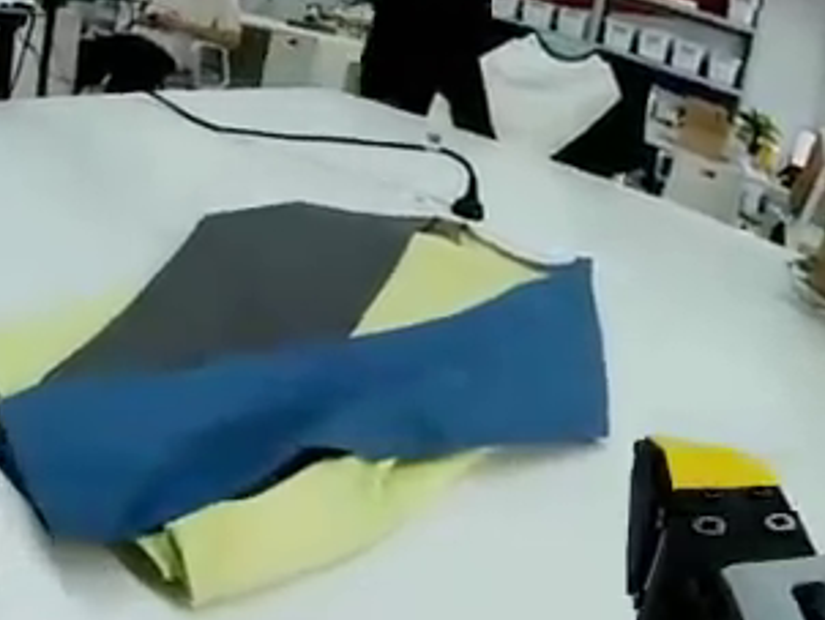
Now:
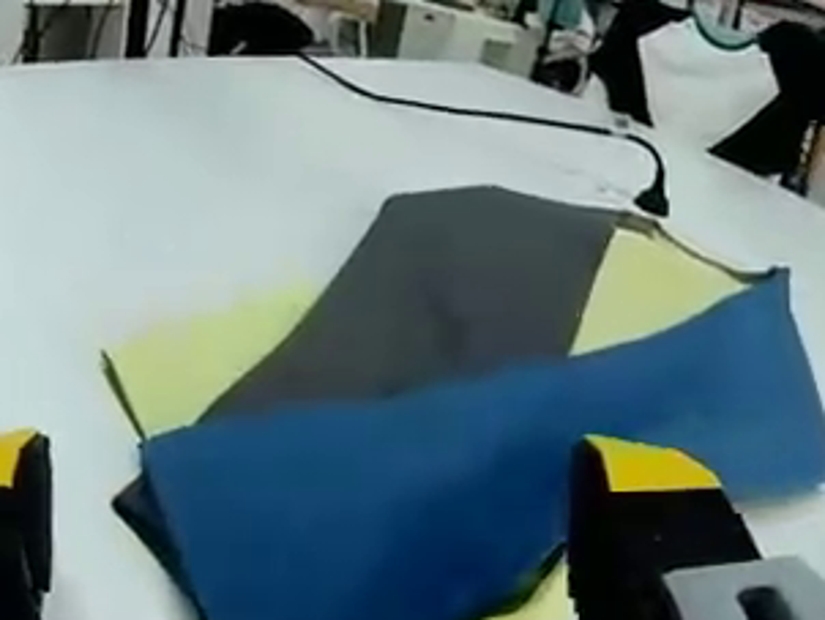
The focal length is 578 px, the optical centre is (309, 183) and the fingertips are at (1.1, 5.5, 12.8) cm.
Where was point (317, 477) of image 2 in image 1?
[124, 420]
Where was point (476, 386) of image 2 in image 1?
[263, 359]
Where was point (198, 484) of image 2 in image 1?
[38, 428]
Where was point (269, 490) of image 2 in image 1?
[87, 428]
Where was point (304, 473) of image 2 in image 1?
[114, 417]
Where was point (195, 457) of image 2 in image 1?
[37, 410]
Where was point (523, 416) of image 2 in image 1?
[295, 379]
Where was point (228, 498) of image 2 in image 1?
[61, 438]
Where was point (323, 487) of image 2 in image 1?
[128, 426]
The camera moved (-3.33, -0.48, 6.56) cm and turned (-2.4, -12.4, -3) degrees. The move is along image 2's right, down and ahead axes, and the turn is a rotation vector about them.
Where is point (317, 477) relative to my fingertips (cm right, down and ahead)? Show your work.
Same point in image 1: (124, 420)
Lens distortion: large, but it has little effect on this depth
Corrected for the turn = (124, 420) rotated by (2.4, 12.4, 3) degrees = (246, 376)
Disparity in y = 376 - 477 = -101 px
Pixels from centre = 376 - 183 = 193 px
Depth = (focal length * move down - pixels from centre * move ahead) / disparity = (578 * (-0.48) - 193 * 6.56) / (-101) = (-277.44 - 1266.08) / (-101) = -1543.52 / (-101) = 15.3 cm
Right of the camera: about 0.2 cm
Down from the camera: about 8.6 cm
Offset = (right, down, depth) - fingertips = (0.2, 8.6, 15.3) - (1.1, 5.5, 12.8) = (-0.9, 3.1, 2.5) cm
Is that point where the fingertips would close? no
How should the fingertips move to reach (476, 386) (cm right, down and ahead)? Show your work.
Same point in image 1: (263, 359)
Lens distortion: too large to triangulate
Estimated depth: about 20.7 cm
Right of the camera: about 6.5 cm
Down from the camera: about 7.9 cm
Offset = (right, down, depth) - fingertips = (6.5, 7.9, 20.7) - (1.1, 5.5, 12.8) = (5.4, 2.4, 7.9) cm
Is that point where the fingertips would close? no
